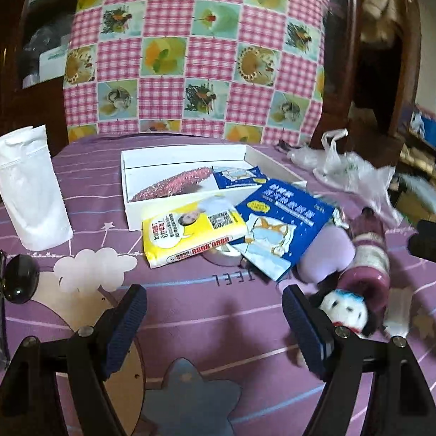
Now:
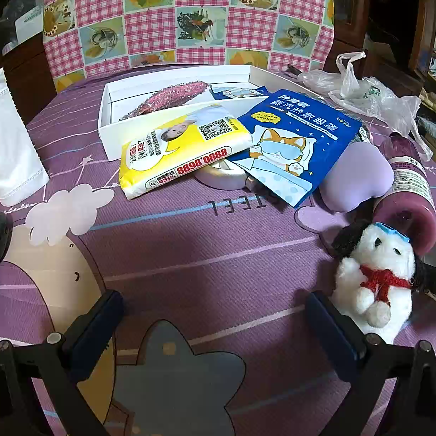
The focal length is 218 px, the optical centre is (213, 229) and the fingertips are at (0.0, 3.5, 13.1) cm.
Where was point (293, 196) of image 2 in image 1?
[275, 273]
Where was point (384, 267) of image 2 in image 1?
[337, 320]
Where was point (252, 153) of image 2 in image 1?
[247, 239]
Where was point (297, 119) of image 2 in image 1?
[283, 208]
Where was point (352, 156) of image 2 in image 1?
[323, 239]
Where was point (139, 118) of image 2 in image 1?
[159, 200]
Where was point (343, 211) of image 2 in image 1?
[314, 282]
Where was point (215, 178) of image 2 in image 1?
[218, 257]
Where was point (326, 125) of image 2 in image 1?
[305, 212]
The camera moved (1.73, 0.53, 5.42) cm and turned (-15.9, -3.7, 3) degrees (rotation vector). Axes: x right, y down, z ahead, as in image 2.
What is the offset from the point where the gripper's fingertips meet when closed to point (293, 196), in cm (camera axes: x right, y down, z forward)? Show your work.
Match in image 1: (275, 273)
Lens distortion: too large to triangulate
Depth by eye ~ 13.8 cm
Right of the camera ~ 5.3 cm
Down from the camera ~ -2.2 cm
Offset = (right, down, depth) - fingertips = (5.3, -2.2, 13.8) - (0.0, 3.5, 13.1) = (5.3, -5.7, 0.7) cm
Between the fingers? no
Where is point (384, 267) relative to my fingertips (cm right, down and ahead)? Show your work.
Match in image 1: (337, 320)
Lens distortion: too large to triangulate
Depth by eye ~ 8.6 cm
Right of the camera ~ 8.8 cm
Down from the camera ~ 2.0 cm
Offset = (right, down, depth) - fingertips = (8.8, 2.0, 8.6) - (0.0, 3.5, 13.1) = (8.8, -1.5, -4.5) cm
Between the fingers? no
